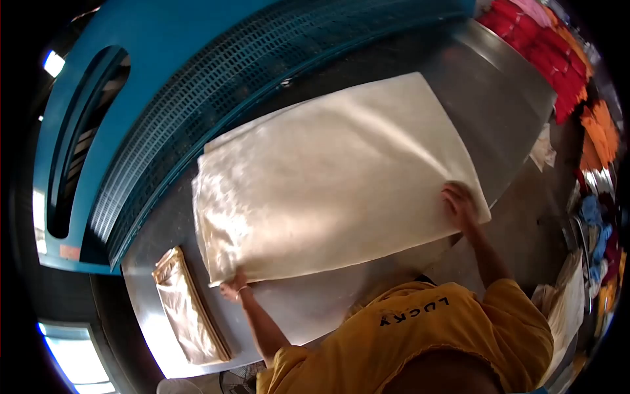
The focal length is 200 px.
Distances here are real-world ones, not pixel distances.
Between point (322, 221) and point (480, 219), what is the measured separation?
17.04 inches

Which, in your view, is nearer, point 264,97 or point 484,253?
point 484,253

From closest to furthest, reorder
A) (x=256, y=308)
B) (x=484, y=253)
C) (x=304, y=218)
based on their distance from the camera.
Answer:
1. (x=484, y=253)
2. (x=256, y=308)
3. (x=304, y=218)

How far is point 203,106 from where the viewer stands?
0.678m

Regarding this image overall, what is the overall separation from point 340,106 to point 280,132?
0.217 m

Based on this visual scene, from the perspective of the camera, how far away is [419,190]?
20.45 inches

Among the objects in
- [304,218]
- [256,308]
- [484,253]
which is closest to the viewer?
[484,253]

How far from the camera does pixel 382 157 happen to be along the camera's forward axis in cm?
56.2

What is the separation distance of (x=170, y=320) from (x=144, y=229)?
519mm

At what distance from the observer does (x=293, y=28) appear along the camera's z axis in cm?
62.3

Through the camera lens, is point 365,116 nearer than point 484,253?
No

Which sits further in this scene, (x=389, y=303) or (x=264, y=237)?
(x=264, y=237)

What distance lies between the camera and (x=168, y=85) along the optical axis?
543 mm

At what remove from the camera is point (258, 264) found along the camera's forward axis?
55.1 cm

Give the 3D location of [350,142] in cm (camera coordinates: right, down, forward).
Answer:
(8.0, -17.3, 58.4)

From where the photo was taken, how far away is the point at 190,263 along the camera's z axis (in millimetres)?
644

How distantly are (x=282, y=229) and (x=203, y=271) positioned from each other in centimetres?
38.2

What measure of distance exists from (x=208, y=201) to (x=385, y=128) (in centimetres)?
64.3

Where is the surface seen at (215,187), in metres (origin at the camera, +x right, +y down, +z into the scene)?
(-0.380, -0.049, 0.640)

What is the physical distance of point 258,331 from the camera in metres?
0.385

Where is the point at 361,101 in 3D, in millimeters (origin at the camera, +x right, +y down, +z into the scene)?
(126, -325, 597)

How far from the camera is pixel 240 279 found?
1.657ft

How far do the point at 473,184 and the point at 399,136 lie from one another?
26.4 centimetres
